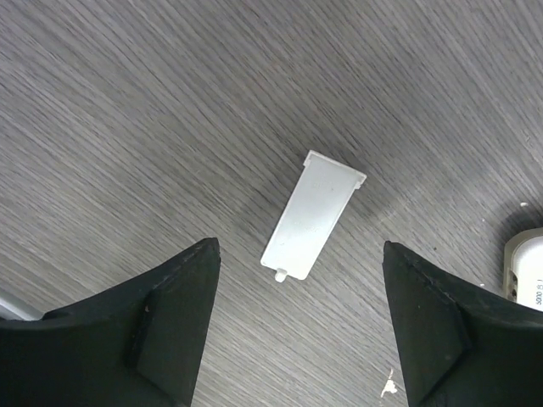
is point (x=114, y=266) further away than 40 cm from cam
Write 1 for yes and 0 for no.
0
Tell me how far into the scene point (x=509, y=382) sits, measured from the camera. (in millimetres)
57 mm
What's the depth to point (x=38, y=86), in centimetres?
15.5 cm
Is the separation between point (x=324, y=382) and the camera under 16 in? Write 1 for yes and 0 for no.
1
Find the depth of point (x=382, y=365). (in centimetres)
20.0 cm
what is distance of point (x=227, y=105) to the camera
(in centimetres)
15.0 cm
